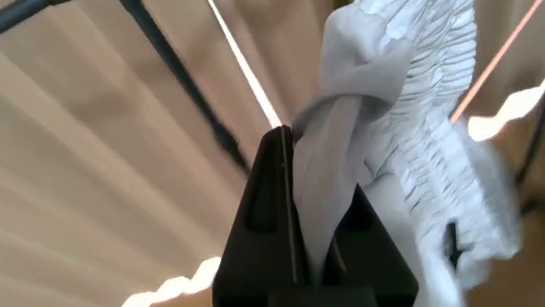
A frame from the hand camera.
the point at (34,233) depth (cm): 86.4
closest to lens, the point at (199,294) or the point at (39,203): point at (39,203)
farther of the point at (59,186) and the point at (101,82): point at (59,186)
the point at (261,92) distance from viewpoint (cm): 80.2
